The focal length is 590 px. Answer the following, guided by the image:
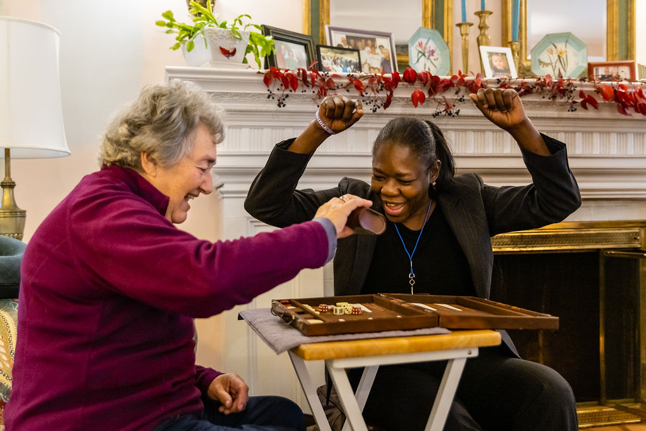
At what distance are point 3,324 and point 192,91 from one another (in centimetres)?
76

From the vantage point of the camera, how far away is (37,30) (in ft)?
6.47

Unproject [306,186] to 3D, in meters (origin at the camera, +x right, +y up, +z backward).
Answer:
(-0.06, 0.11, -2.20)

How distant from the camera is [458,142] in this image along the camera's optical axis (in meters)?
2.29

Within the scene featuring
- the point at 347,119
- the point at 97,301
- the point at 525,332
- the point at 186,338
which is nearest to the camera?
the point at 97,301

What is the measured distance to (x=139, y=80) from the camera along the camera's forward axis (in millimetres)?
2432

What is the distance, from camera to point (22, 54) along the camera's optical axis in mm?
1940

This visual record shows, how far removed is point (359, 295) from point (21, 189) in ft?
5.46

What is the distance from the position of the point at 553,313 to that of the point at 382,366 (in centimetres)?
133

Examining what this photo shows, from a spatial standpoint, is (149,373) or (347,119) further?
(347,119)

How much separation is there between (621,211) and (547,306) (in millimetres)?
496

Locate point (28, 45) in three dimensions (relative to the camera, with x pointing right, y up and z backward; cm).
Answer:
(-97, 56, -195)

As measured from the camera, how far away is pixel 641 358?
2445 mm

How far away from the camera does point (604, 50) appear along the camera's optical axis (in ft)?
8.79

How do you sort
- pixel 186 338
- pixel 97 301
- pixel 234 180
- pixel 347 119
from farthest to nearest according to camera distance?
pixel 234 180 → pixel 347 119 → pixel 186 338 → pixel 97 301

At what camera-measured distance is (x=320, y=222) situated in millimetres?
1040

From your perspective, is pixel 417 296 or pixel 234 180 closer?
pixel 417 296

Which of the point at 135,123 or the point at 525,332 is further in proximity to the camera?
the point at 525,332

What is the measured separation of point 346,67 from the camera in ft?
7.54

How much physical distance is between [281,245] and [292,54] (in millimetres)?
1486

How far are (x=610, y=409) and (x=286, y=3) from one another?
2202 mm

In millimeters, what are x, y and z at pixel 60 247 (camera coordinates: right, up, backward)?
(-437, -54, -982)

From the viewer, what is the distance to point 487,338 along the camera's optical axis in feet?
3.43
